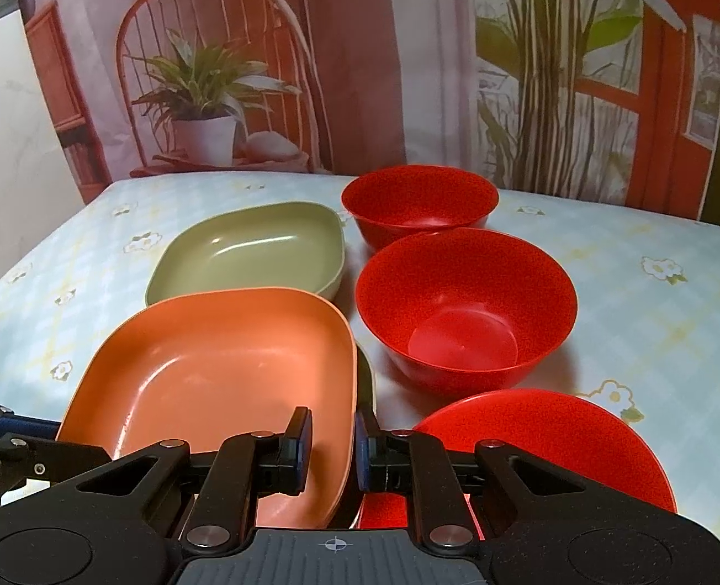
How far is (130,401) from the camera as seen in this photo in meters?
0.186

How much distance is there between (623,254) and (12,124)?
1.296 metres

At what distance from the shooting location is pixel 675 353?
21.8 centimetres

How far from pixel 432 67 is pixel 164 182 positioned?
1.332 ft

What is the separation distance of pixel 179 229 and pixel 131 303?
0.124 m

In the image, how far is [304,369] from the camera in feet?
0.612

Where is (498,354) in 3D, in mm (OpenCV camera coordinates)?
(82, 35, 232)

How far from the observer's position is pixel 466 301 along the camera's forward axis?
26.1 cm

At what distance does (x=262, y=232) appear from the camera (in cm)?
35.5

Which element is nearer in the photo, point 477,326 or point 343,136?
point 477,326

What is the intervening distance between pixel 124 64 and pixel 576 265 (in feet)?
2.489

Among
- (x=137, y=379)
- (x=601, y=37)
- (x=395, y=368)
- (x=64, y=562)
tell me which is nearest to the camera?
(x=64, y=562)

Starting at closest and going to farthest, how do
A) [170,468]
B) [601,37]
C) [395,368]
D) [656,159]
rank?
[170,468] → [395,368] → [601,37] → [656,159]

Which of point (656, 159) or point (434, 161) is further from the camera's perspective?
point (434, 161)

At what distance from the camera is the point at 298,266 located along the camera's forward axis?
1.060 ft

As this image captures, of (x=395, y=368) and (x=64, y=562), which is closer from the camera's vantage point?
(x=64, y=562)

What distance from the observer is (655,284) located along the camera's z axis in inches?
10.72

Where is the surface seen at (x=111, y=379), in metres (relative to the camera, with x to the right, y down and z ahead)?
(-0.127, 0.044, 0.182)

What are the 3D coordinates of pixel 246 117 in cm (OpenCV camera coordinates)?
(-16.7, -26.7, 57.0)

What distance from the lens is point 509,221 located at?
36.1 centimetres

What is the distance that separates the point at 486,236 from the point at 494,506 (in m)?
0.203

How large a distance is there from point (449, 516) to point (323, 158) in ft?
1.876

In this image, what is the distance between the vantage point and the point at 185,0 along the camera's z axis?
1.515 feet
